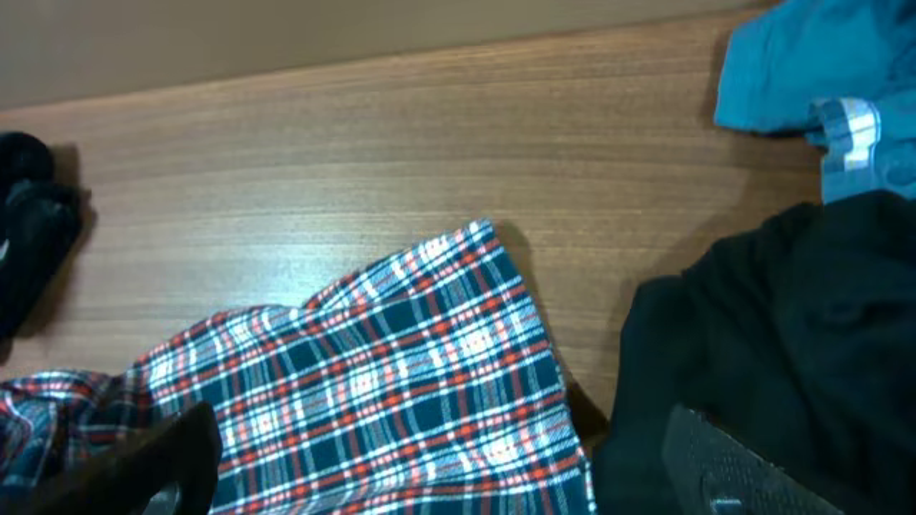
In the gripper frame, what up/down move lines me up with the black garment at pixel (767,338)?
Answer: down: 49 millimeters
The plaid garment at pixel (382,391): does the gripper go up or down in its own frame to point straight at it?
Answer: down
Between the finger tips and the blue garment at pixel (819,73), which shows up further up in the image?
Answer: the blue garment at pixel (819,73)
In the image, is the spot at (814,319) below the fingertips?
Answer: no
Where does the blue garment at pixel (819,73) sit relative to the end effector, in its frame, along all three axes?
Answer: right: 215 millimeters, up: 57 millimeters, forward: 222 millimeters
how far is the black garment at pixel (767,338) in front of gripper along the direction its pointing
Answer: 104 millimeters
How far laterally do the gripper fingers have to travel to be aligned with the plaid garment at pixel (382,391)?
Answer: left: 51 millimeters
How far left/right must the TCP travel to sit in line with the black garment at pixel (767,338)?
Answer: right: 142 millimeters
